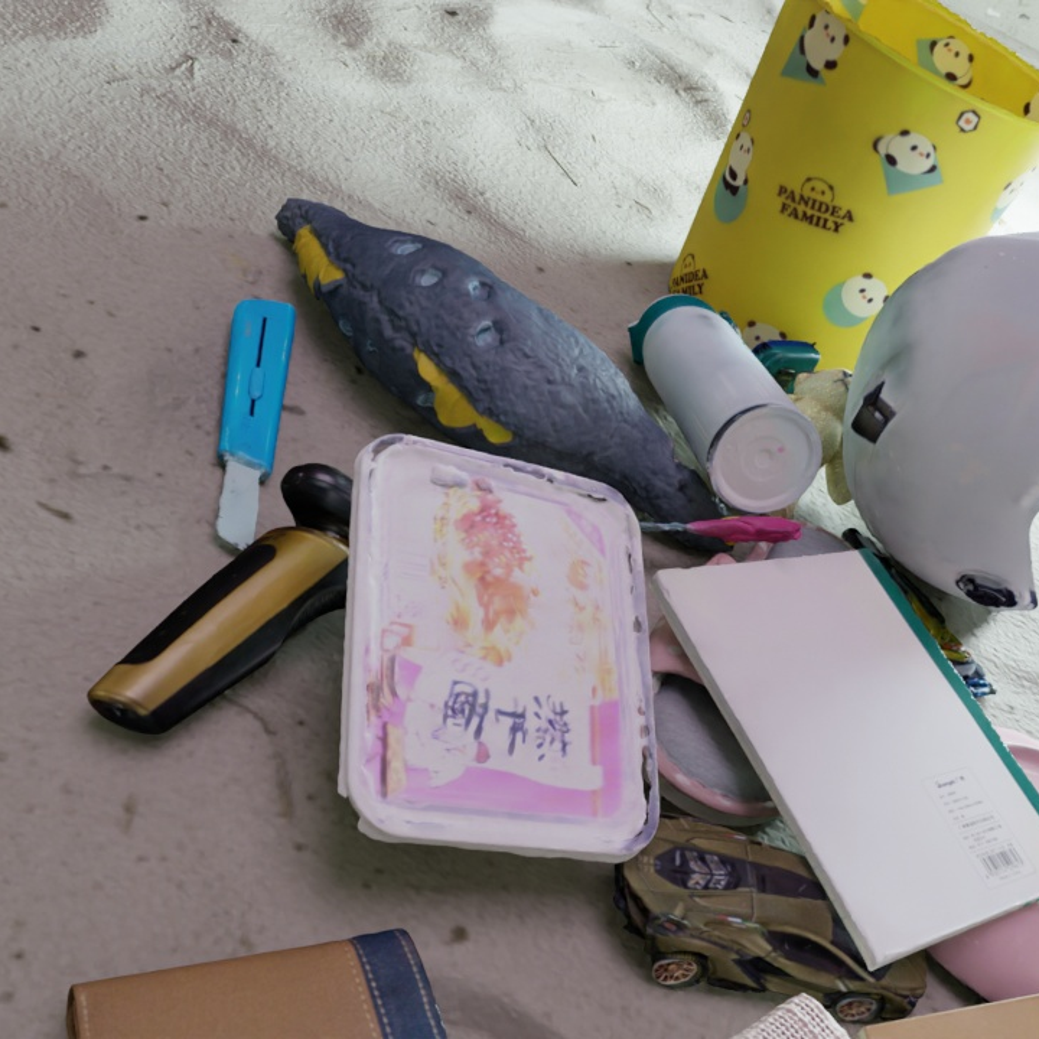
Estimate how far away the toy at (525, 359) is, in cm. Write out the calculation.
Opposite edges: (276, 212), (716, 518)
Real size parallel to the image plane ≈ 30.9 cm
Apparent size = √((716 - 276)² + (518 - 212)²) = 536 px
Focal length ≈ 1320 px
Distance = focal length × real size / apparent size = 1320 × 30.9 / 536 = 76.1 cm
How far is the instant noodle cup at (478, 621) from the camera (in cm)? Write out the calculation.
Opposite edges: (496, 456), (496, 851)
Real size parallel to the image plane ≈ 16.7 cm
Apparent size = 851 - 456 = 395 px
Distance = focal length × real size / apparent size = 1320 × 16.7 / 395 = 55.8 cm
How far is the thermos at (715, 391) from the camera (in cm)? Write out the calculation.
Opposite edges: (642, 313), (798, 500)
Real size parallel to the image plane ≈ 15.3 cm
Apparent size = √((798 - 642)² + (500 - 313)²) = 244 px
Distance = focal length × real size / apparent size = 1320 × 15.3 / 244 = 82.8 cm
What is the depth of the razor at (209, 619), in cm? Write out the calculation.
Opposite edges: (350, 476), (120, 727)
Real size parallel to the image plane ≈ 14.5 cm
Apparent size = √((350 - 120)² + (727 - 476)²) = 340 px
Distance = focal length × real size / apparent size = 1320 × 14.5 / 340 = 56.3 cm
